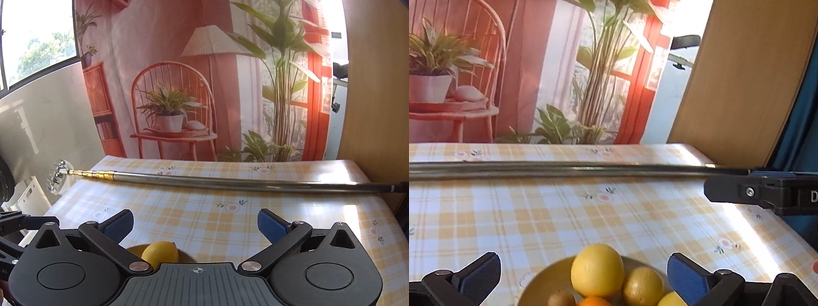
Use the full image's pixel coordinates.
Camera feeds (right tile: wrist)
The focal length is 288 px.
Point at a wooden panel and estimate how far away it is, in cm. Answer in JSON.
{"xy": [753, 57], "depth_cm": 62.3}
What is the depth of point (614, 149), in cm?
64.2
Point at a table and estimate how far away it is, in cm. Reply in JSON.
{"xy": [473, 221], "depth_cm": 35.3}
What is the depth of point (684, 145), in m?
0.767
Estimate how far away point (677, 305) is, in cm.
24.2
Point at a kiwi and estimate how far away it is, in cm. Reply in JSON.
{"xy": [563, 303], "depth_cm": 25.2}
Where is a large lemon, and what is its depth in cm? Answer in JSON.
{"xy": [597, 270], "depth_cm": 26.4}
